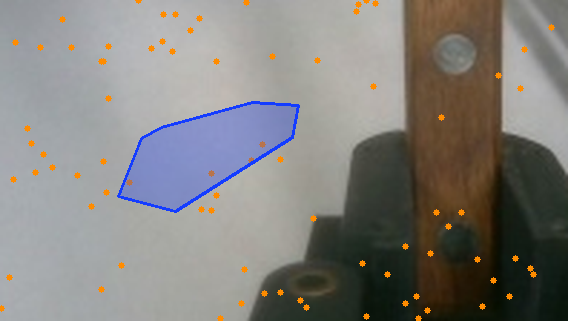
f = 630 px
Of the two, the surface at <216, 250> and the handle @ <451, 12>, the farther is the surface at <216, 250>.
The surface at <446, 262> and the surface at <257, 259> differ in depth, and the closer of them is the surface at <446, 262>.
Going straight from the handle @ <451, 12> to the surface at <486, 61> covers 0.7 cm.
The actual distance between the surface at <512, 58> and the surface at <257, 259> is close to 10.7 cm.
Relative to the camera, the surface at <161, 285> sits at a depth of 19.4 cm.
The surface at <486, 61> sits 7.4 cm from the camera.
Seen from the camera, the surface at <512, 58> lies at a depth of 20.3 cm.
